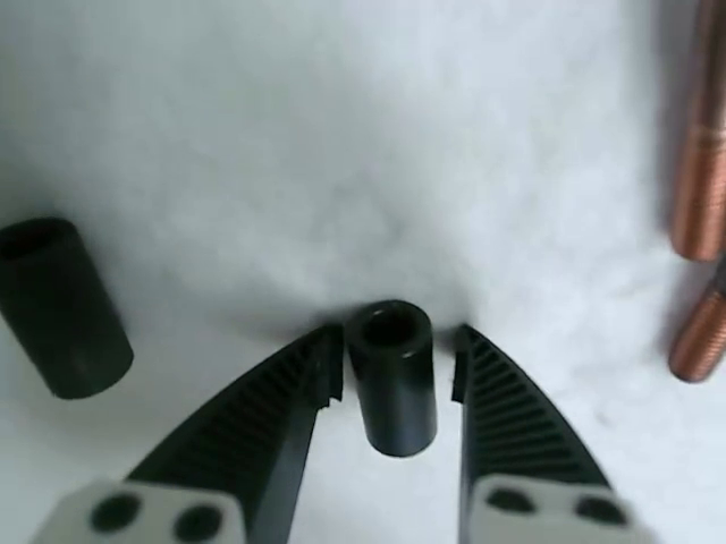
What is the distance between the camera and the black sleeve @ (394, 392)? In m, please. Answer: 0.119
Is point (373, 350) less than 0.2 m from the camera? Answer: yes
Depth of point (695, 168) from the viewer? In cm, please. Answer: 9.2
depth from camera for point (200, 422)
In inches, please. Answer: 3.8
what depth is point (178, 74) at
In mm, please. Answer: 84
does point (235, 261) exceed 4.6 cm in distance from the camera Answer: yes
